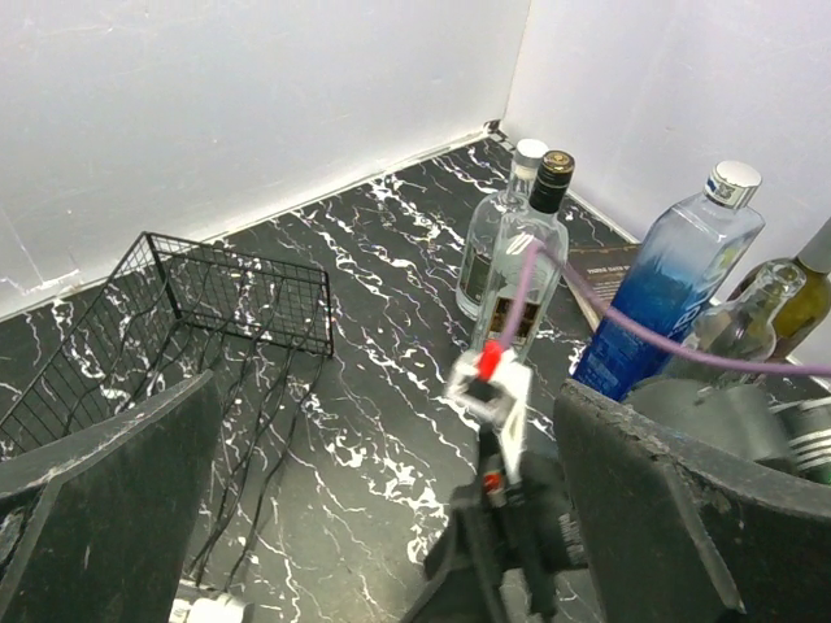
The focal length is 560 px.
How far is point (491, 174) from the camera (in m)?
0.921
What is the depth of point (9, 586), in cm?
6.8
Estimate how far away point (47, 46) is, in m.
0.550
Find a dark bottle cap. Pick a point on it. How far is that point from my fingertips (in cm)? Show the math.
Where the fingertips would meet: at (383, 384), depth ≈ 14.9 cm
Dark bottle cap: at (557, 168), depth ≈ 46.7 cm
Ahead = object depth - fingertip depth = 46.7 - 14.9 = 31.8 cm
Right of the fingertips ≈ 14.0 cm
Down from the fingertips ≈ -14.2 cm
Total distance = √(ahead² + right² + down²) = √(31.8² + 14.0² + (-14.2)²) = 37.5 cm
